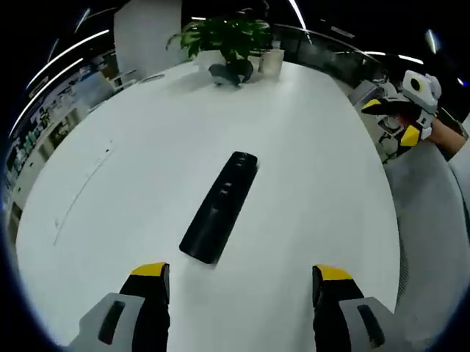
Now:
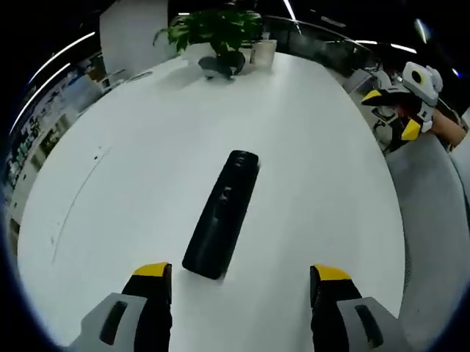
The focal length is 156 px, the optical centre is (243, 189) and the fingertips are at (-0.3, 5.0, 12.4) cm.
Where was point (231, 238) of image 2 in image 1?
[227, 227]
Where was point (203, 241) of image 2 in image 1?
[201, 228]
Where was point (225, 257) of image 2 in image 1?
[219, 242]
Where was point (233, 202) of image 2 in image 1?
[231, 197]
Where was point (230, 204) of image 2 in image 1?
[228, 197]
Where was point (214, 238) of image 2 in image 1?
[212, 226]
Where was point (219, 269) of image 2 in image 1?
[214, 253]
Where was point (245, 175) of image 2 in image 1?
[244, 174]
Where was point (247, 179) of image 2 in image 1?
[245, 177]
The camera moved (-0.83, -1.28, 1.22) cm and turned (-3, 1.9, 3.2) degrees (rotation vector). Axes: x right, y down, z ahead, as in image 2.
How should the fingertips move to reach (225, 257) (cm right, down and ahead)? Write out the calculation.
In image 1: (219, 242)
Lens distortion: too large to triangulate
Estimated depth ~ 13.7 cm
Right of the camera ~ -1.7 cm
Down from the camera ~ 6.5 cm
From the fingertips = (right, down, depth) - fingertips = (-1.7, 6.5, 13.7) - (-0.3, 5.0, 12.4) = (-1.4, 1.5, 1.3) cm
Between the fingers? maybe
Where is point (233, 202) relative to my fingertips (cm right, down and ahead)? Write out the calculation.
In image 1: (231, 197)
Lens distortion: small
With the camera's turn undone = (231, 197) rotated by (3, -1.9, -3.2) degrees = (226, 190)
Disparity in y = 190 - 202 = -12 px
Pixels from centre = 190 - 189 = 1 px
Depth = (focal length * move down - pixels from centre * move ahead) / disparity = (156 * (-1.28) - 1 * 1.22) / (-12) = (-199.68 - 1.22) / (-12) = -200.9 / (-12) = 16.7 cm
Right of the camera = (x - centre x) * depth / focal length = (233 - 243) * 16.7 / 156 = -1.1 cm
Down from the camera = (y - centre y) * depth / focal length = (202 - 189) * 16.7 / 156 = 1.4 cm
From the fingertips = (right, down, depth) - fingertips = (-1.1, 1.4, 16.7) - (-0.3, 5.0, 12.4) = (-0.8, -3.6, 4.3) cm
Between the fingers? no
